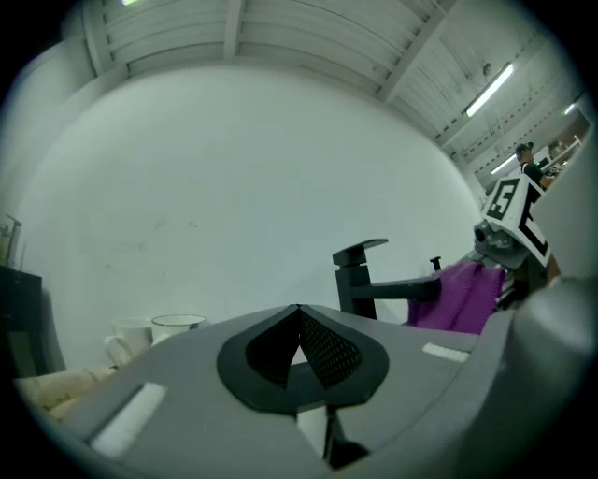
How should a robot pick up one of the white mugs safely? Grip it gently by the handle or rim and keep it upright so that it doesn't slip or spill.
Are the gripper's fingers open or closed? Closed, tips together
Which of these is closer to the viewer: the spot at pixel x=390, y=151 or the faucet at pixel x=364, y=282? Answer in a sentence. Between the faucet at pixel x=364, y=282 and the spot at pixel x=390, y=151, the nearer to the camera turns out to be the faucet at pixel x=364, y=282.
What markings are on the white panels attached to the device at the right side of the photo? They have bold black-and-white square marker patterns, like fiducial tags.
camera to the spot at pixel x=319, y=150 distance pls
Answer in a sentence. The camera sees the spot at pixel x=319, y=150 at a depth of 39.5cm.
